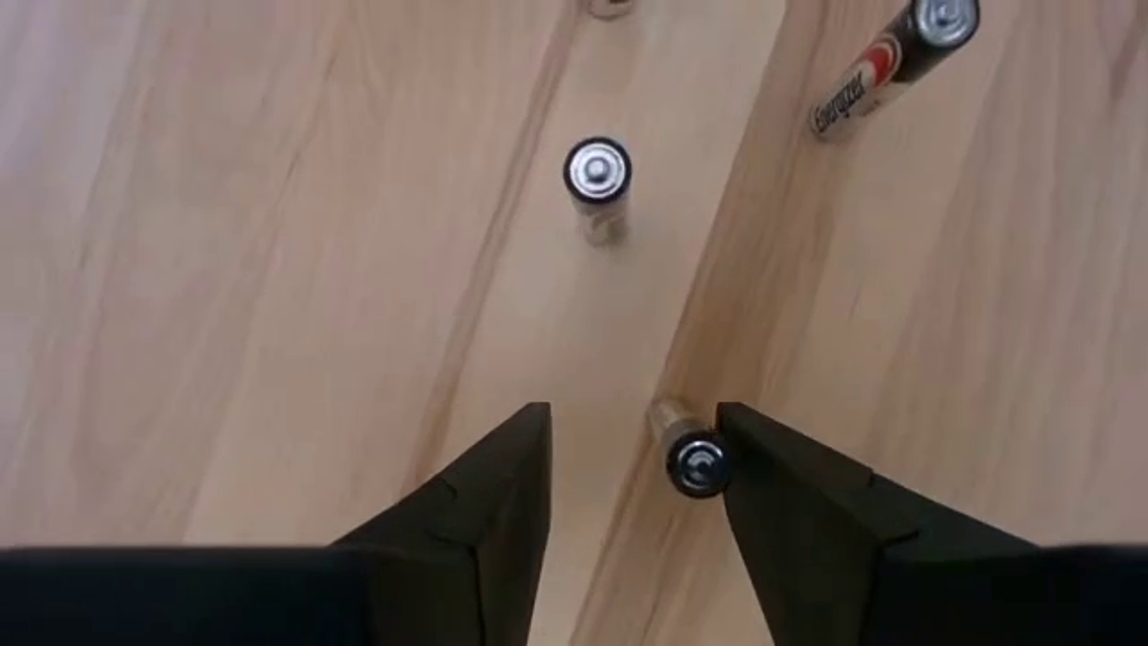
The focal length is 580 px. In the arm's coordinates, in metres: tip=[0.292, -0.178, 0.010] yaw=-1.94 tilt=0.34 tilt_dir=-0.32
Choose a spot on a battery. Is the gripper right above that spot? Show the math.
Battery: at (930, 29)
Spot straight below the gripper: (626, 415)
Offset right in the picture ≈ 0.041 m
Offset up in the picture ≈ 0.063 m
Picture right, in the arm's axes = (cos(yaw), sin(yaw)) = (cos(-1.94), sin(-1.94)) = (-0.361, -0.933)
Picture up, in the arm's axes = (-sin(yaw), cos(yaw)) = (0.933, -0.361)
Move = offset right · picture right + offset up · picture up = 0.041 · (-0.361, -0.933) + 0.063 · (0.933, -0.361) = (0.044, -0.061) m
Target = tip + move = (0.292, -0.178) + (0.044, -0.061) = (0.336, -0.239) m
Length of the move = √(0.044² + (-0.061)²) = 0.075 m
Lined up (within 0.02 m)? 0.075 ≥ 0.02, so no
